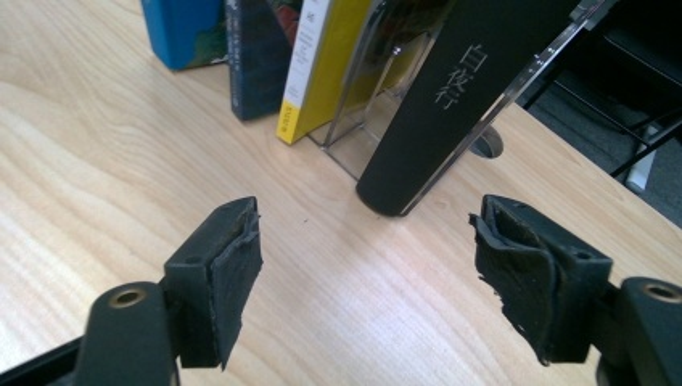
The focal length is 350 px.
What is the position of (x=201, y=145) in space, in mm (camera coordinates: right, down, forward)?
(-98, -34, 247)

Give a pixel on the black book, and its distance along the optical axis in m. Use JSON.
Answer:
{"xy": [449, 103], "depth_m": 0.165}

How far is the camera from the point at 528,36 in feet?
0.43

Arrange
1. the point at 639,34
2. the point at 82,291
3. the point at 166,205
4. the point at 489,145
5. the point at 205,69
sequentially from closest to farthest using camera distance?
the point at 82,291, the point at 166,205, the point at 205,69, the point at 489,145, the point at 639,34

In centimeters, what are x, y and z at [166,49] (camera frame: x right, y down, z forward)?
(-12.8, -10.6, 25.6)

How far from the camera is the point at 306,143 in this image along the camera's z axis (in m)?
0.27

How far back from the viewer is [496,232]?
0.298 feet

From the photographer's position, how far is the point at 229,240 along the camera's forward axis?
0.257ft

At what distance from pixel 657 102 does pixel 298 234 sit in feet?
6.95

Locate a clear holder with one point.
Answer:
(362, 108)

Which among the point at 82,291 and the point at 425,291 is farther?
the point at 425,291

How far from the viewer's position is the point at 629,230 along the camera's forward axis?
317 millimetres

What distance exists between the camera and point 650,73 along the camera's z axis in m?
1.11

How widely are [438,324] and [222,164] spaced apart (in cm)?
17.9

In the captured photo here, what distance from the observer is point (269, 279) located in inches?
8.34

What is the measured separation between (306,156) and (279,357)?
0.458 feet

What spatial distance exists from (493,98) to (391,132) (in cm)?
6.2

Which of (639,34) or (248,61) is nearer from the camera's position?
(248,61)

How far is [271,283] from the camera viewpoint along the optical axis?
211 millimetres
